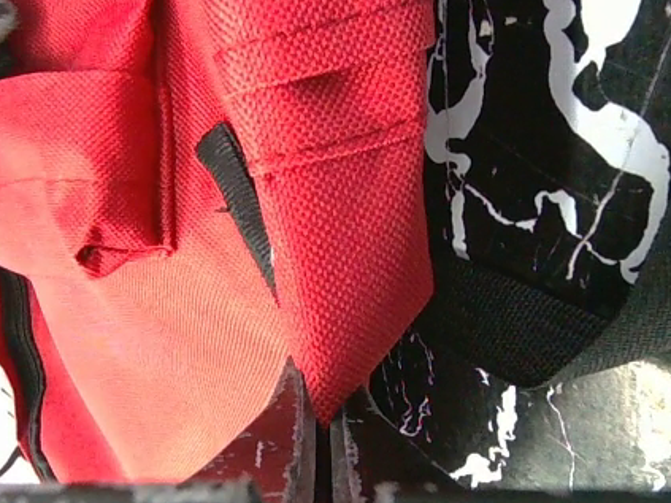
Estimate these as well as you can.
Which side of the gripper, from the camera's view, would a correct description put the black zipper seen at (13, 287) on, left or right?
left
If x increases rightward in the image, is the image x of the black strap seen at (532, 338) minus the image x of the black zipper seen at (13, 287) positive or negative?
positive
